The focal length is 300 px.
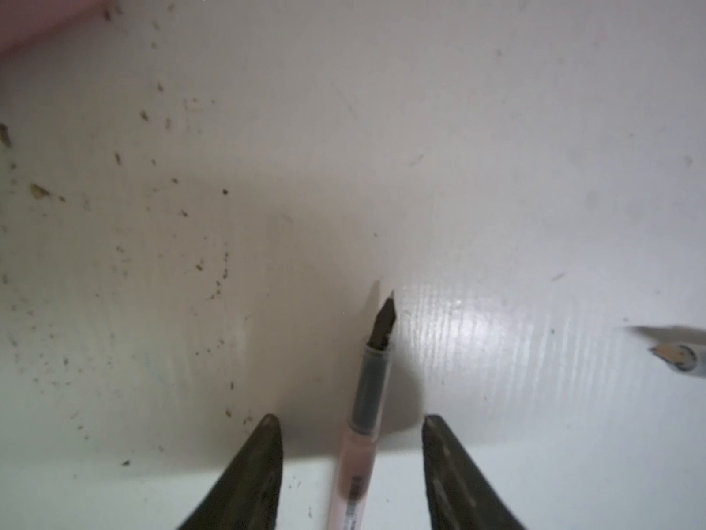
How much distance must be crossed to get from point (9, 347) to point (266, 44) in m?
0.107

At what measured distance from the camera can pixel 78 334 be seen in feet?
0.282

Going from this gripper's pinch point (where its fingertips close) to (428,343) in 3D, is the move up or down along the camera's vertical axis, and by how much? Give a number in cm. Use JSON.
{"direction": "up", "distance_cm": 2.7}

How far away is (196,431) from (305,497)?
1.77 inches

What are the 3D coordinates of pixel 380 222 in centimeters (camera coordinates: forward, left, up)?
(8.3, -0.8, 1.1)

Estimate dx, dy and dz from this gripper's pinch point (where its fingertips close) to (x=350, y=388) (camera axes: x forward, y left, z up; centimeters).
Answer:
(0.4, 0.0, 1.2)

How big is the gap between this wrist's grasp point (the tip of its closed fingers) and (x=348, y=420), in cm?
0.6

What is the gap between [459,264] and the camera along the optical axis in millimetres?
88

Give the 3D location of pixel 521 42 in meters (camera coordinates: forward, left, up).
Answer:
(0.074, -0.042, 0.053)

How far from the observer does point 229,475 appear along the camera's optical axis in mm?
68

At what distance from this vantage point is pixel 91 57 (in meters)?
0.070

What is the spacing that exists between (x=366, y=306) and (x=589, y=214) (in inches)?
2.77

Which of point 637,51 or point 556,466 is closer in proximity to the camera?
point 637,51

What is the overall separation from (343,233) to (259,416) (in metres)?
0.064

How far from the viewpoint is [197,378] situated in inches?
3.65

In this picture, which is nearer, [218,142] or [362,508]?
[218,142]

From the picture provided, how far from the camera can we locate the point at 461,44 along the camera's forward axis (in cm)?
7.4

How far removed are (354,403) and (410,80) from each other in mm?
91

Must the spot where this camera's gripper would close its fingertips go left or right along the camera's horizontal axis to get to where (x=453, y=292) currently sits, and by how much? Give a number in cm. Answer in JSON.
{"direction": "right", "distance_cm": 3.1}

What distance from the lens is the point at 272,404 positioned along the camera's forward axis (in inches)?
3.83

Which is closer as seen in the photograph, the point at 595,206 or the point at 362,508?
the point at 595,206

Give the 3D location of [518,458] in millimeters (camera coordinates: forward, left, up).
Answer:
(109, -61, -66)

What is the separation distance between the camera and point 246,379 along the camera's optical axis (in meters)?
0.094

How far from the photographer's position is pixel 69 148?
0.243ft
